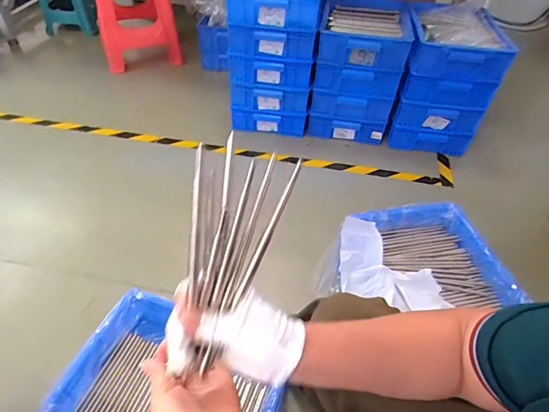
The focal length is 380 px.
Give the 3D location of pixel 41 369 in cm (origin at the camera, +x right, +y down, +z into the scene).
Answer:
(-55.3, 38.8, 90.2)

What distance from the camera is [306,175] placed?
1.437m

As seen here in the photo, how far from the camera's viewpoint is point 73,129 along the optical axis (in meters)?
1.415

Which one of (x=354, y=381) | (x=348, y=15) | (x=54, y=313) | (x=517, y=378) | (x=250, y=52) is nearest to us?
(x=517, y=378)

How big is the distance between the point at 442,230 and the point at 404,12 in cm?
82.4

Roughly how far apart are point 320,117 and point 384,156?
0.957 feet

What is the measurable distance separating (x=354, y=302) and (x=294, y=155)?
92.5 centimetres

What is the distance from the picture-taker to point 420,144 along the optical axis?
1433 millimetres

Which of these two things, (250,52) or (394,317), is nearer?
(394,317)

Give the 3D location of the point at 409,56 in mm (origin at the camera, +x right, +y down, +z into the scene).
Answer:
(433, -479, 1221)

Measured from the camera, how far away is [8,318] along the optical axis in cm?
93.5

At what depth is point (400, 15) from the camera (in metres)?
1.339

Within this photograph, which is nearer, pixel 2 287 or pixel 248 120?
pixel 2 287

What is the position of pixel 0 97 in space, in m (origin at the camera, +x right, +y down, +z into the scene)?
(-1.317, -0.523, 1.825)

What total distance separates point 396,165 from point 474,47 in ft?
1.513

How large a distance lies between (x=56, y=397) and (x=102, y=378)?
103 mm

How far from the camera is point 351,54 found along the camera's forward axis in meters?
1.200

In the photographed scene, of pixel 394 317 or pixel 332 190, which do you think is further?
pixel 332 190

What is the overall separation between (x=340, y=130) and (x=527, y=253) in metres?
0.758

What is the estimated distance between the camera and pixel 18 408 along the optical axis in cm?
85.0

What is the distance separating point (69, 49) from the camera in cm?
200.3

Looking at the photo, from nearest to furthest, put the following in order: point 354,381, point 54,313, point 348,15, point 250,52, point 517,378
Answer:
point 517,378 < point 354,381 < point 54,313 < point 250,52 < point 348,15

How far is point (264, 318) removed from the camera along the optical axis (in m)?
0.352
